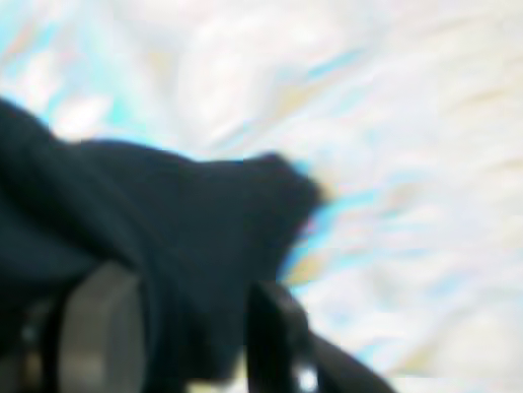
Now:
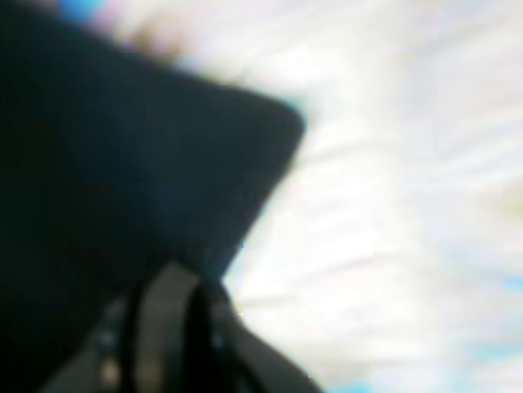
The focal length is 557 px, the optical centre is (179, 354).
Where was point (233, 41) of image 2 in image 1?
out of view
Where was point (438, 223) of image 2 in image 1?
out of view
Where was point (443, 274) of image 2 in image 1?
out of view
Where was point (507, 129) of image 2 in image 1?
out of view
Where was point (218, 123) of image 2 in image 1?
out of view
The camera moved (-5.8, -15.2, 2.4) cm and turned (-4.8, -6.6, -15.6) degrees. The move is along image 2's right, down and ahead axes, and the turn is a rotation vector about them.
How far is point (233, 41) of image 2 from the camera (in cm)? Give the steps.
In image 1: out of view, so can't triangulate
Estimated depth ≈ 14.0 cm
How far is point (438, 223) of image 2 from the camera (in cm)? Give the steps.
In image 1: out of view, so can't triangulate
Estimated depth ≈ 15.0 cm
